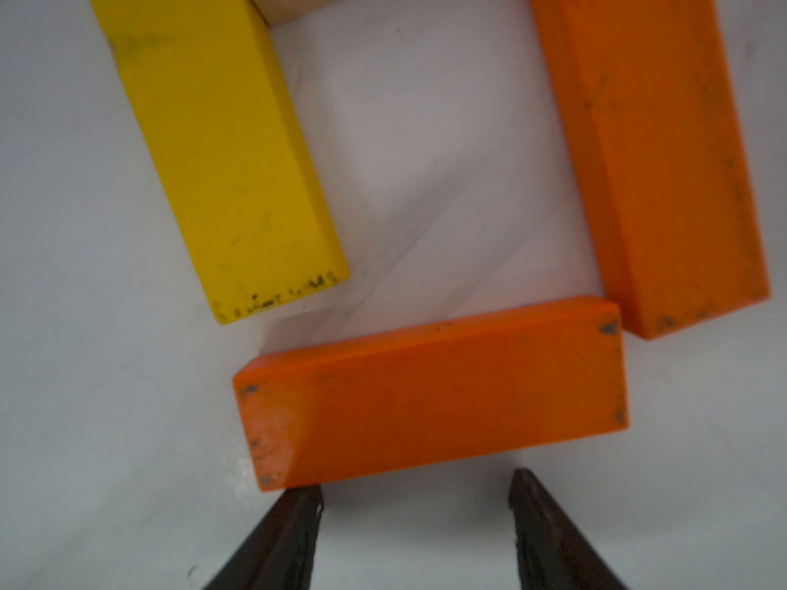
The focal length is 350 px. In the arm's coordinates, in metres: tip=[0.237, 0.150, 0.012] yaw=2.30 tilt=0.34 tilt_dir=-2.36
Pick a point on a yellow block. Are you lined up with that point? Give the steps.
Yellow block: pixel (195, 56)
Where the gripper would land: (415, 480)
Gap right in the picture ≈ -0.047 m
Gap up in the picture ≈ 0.099 m
Picture right, in the arm's axes = (cos(yaw), sin(yaw)) = (cos(2.30), sin(2.30)) = (-0.666, 0.746)
Picture up, in the arm's axes = (-sin(yaw), cos(yaw)) = (-0.746, -0.666)
Move = gap right · picture right + gap up · picture up = -0.047 · (-0.666, 0.746) + 0.099 · (-0.746, -0.666) = (-0.043, -0.101) m
Target = tip + move = (0.237, 0.150) + (-0.043, -0.101) = (0.194, 0.049) m
Distance to move = √((-0.043)² + (-0.101)²) = 0.110 m
Lined up (within 0.02 m)? 0.110 ≥ 0.02, so no
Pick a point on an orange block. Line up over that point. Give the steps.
Orange block: pixel (501, 380)
Where the gripper would land: (415, 480)
Gap right in the picture ≈ 0.020 m
Gap up in the picture ≈ 0.034 m
Picture right, in the arm's axes = (cos(yaw), sin(yaw)) = (cos(2.30), sin(2.30)) = (-0.666, 0.746)
Picture up, in the arm's axes = (-sin(yaw), cos(yaw)) = (-0.746, -0.666)
Move = gap right · picture right + gap up · picture up = 0.020 · (-0.666, 0.746) + 0.034 · (-0.746, -0.666) = (-0.039, -0.008) m
Target = tip + move = (0.237, 0.150) + (-0.039, -0.008) = (0.198, 0.142) m
Distance to move = √((-0.039)² + (-0.008)²) = 0.040 m
Already lined up (within 0.02 m)? 0.040 ≥ 0.02, so no
